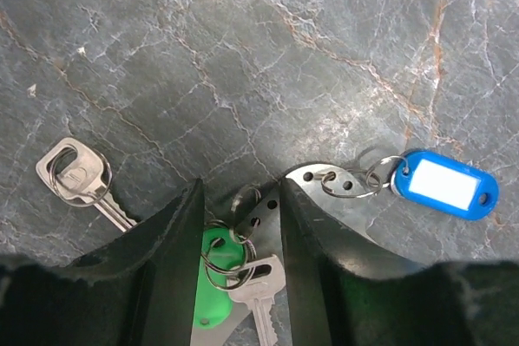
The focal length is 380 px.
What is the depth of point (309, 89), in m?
0.15
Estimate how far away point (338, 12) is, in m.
0.14
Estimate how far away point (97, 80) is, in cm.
14.0
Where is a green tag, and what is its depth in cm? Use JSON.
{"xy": [213, 306], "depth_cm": 15.4}
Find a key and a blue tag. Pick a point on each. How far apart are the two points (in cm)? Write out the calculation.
Key: at (256, 293), depth ~ 16.3 cm
Blue tag: at (440, 183), depth ~ 15.5 cm
Difference in the image plane ~ 9.0 cm
Depth difference = 16.3 - 15.5 = 0.8 cm
Total distance = sqrt(difference in the image plane**2 + depth difference**2) = sqrt(9.0**2 + 0.8**2) = 9.0 cm
